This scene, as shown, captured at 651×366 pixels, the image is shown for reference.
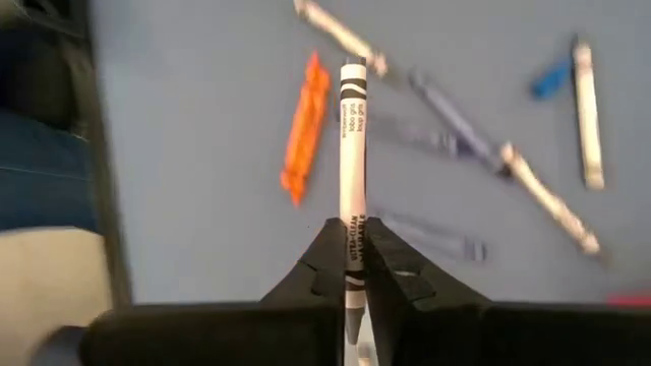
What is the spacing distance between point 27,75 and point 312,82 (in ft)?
0.812

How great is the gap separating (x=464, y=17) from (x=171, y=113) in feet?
0.723

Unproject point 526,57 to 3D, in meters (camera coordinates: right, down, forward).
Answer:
(0.123, -0.076, 0.199)

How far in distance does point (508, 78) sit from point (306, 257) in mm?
191

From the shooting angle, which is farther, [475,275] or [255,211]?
[255,211]

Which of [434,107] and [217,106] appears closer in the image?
[434,107]

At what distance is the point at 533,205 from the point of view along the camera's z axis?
205 mm

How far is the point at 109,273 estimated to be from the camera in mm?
287

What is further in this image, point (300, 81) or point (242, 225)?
point (242, 225)

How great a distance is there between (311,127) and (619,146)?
0.186m

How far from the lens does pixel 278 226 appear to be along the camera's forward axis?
0.246 m

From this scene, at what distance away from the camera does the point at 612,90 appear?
0.191 m

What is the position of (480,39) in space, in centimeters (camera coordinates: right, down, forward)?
(9.7, -9.0, 20.4)

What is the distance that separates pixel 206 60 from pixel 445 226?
0.687 ft

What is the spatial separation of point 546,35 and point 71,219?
383mm

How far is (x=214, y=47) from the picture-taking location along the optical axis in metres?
0.246

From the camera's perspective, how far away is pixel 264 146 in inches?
9.57

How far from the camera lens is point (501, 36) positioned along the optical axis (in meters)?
0.202

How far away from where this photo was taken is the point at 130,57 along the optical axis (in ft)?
0.866

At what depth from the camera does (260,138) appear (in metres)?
0.243

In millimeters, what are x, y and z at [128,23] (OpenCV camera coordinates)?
(-157, -127, 262)
